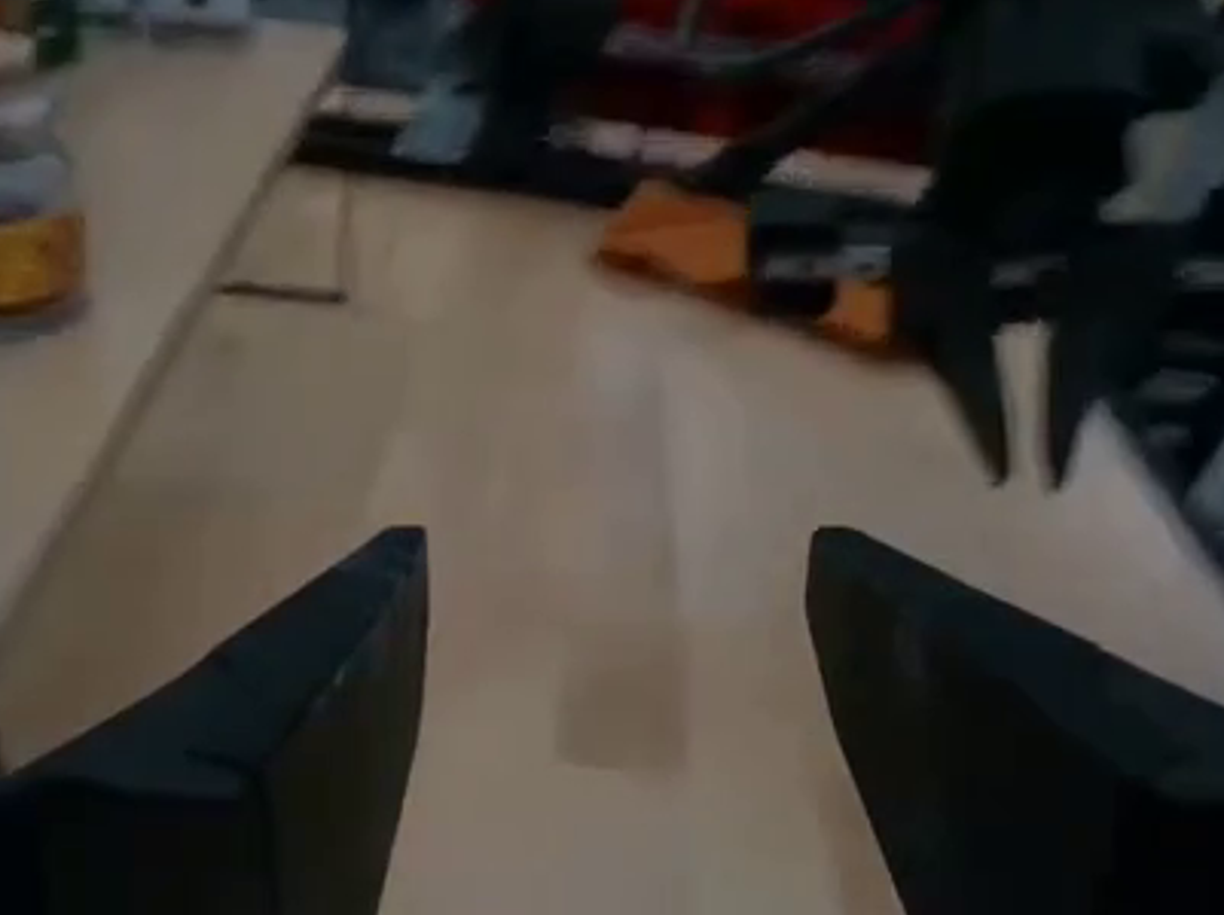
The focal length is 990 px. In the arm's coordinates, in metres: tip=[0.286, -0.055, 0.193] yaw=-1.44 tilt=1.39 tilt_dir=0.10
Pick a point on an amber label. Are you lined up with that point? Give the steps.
Amber label: pixel (4, 260)
Spot straight below the gripper: below the image
Offset right in the image ≈ -0.121 m
Offset up in the image ≈ 0.113 m
Image right, in the arm's axes = (cos(yaw), sin(yaw)) = (cos(-1.44), sin(-1.44)) = (0.130, -0.991)
Image up, in the arm's axes = (-sin(yaw), cos(yaw)) = (0.991, 0.130)
Move = offset right × image right + offset up × image up = -0.121 × (0.130, -0.991) + 0.113 × (0.991, 0.130) = (0.096, 0.135) m
Target = tip + move = (0.286, -0.055) + (0.096, 0.135) = (0.382, 0.080) m
Length of the move = √(0.096² + 0.135²) = 0.166 m
Lined up (within 0.02 m)? 0.166 ≥ 0.02, so no
